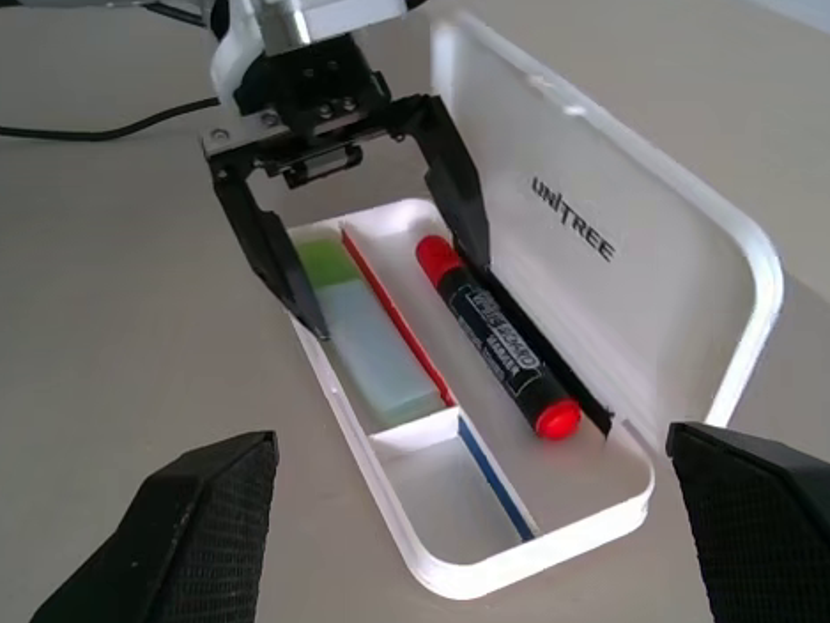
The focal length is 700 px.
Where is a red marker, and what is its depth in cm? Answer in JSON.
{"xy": [554, 415], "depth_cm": 24.9}
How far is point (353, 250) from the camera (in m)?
0.316
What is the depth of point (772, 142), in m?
0.455
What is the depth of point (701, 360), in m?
0.208
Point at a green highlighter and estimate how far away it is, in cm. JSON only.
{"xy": [400, 393], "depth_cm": 26.4}
